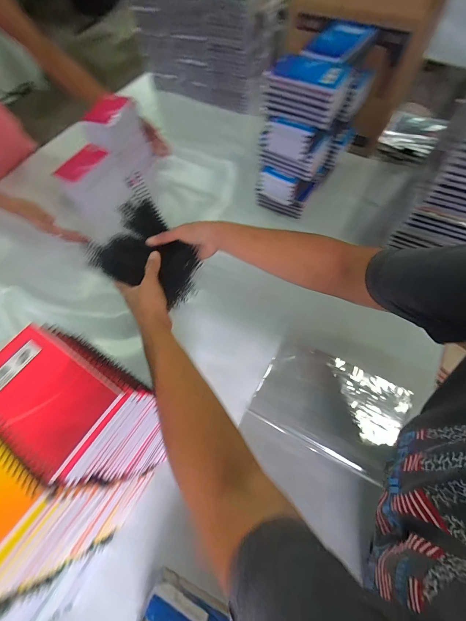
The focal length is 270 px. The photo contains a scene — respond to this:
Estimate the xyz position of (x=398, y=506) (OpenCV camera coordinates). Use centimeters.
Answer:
(14.6, 17.3, 23.6)

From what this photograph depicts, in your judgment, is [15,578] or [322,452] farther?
[322,452]

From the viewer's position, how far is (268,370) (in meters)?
0.52

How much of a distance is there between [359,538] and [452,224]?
52.9cm

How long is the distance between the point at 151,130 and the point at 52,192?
13.33 inches

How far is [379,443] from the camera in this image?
0.45 m

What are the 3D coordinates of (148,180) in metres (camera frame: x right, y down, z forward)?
(-0.231, -0.358, 0.735)

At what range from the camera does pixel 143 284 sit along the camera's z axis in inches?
14.86

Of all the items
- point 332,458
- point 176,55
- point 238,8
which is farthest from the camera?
point 176,55

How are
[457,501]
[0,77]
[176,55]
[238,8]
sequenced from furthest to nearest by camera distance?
[0,77] → [176,55] → [238,8] → [457,501]

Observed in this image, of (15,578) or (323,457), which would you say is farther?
(323,457)

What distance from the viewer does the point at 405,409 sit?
47.1 cm

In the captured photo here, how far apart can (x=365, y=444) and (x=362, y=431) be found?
20 mm

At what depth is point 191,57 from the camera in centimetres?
84.8

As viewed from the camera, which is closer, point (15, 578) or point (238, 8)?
point (15, 578)

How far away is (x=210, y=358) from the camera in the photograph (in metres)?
0.54

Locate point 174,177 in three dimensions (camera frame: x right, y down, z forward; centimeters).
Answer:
(-16.5, -37.7, 75.6)

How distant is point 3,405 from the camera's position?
0.23 m

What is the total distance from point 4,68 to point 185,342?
1800mm

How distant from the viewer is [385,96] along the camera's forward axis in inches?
26.93

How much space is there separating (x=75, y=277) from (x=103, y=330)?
0.15 metres

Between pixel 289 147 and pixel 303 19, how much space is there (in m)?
0.36

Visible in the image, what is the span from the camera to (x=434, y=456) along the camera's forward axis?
0.23m
